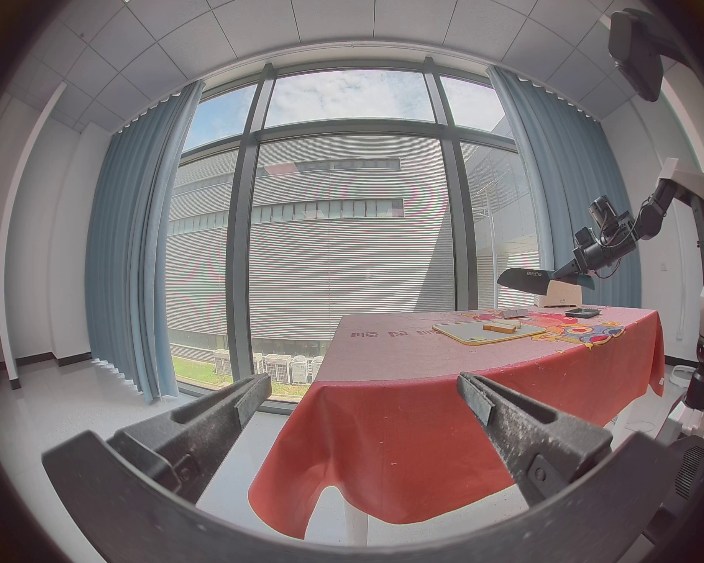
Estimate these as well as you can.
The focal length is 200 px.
Need depth of the point at (261, 177) from the camera.
A) 58.8 cm
B) 128.2 cm
C) 27.0 cm
D) 12.4 cm
Answer: B) 128.2 cm
Give me the depth of the point at (433, 432).
A) 46.5 cm
B) 21.2 cm
C) 101.8 cm
Answer: B) 21.2 cm
Looking at this photo, what's the depth of the point at (236, 282)?
A) 115.6 cm
B) 28.6 cm
C) 57.5 cm
Answer: A) 115.6 cm
